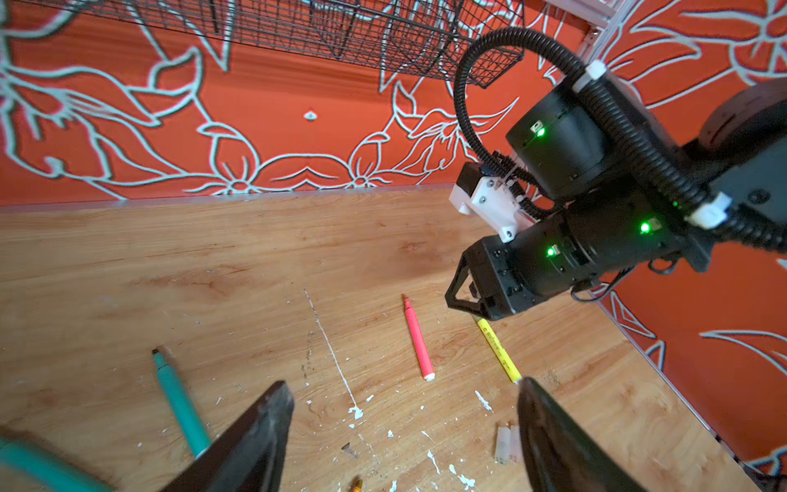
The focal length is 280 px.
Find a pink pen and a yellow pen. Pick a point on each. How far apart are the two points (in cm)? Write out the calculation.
Pink pen: at (427, 370), depth: about 37.4 cm
Yellow pen: at (506, 363), depth: about 41.7 cm
Offset across the image: about 12.4 cm
Depth offset = 41.7 - 37.4 = 4.3 cm
Distance = sqrt(offset across the image^2 + depth offset^2) = sqrt(12.4^2 + 4.3^2) = 13.1 cm
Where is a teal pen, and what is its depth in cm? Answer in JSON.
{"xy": [187, 415], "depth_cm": 27.1}
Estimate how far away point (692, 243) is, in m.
0.157
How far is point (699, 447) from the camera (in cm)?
43.5
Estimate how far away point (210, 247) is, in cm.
40.6
